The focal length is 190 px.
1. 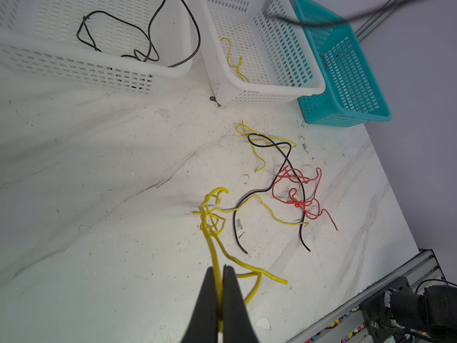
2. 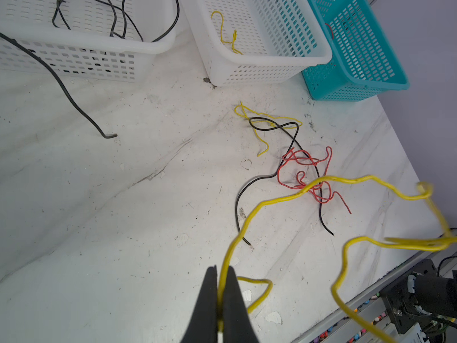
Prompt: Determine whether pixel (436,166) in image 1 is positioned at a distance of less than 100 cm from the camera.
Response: yep

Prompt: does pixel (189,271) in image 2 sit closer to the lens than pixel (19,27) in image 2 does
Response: nope

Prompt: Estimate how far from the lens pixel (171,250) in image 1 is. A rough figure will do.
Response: 28 cm

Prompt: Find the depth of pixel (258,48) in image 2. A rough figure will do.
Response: 46 cm

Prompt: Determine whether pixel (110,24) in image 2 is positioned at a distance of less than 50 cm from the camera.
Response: yep

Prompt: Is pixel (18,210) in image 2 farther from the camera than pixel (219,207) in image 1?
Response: nope

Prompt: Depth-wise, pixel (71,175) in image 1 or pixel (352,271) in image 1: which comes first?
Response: pixel (71,175) in image 1

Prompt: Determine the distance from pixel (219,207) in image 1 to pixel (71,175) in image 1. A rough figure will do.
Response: 22 cm

